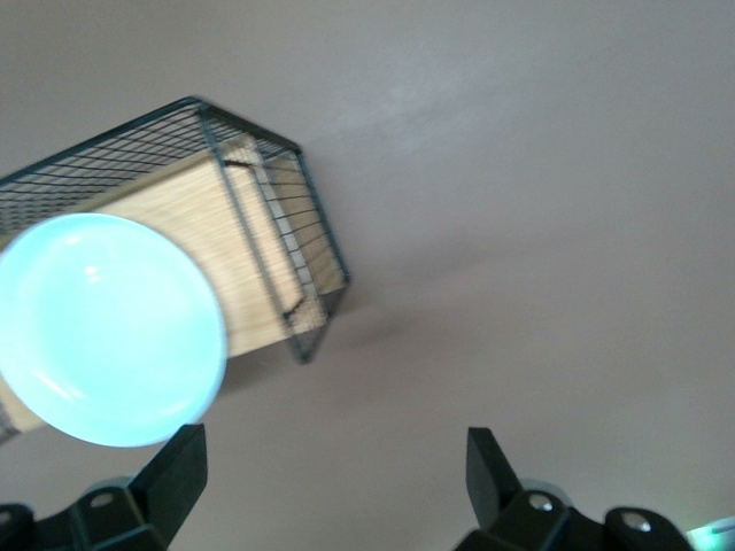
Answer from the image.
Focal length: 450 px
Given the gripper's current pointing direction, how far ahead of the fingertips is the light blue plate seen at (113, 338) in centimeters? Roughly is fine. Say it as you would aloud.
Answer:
Nineteen centimetres.
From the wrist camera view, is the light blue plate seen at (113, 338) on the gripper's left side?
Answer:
Yes.
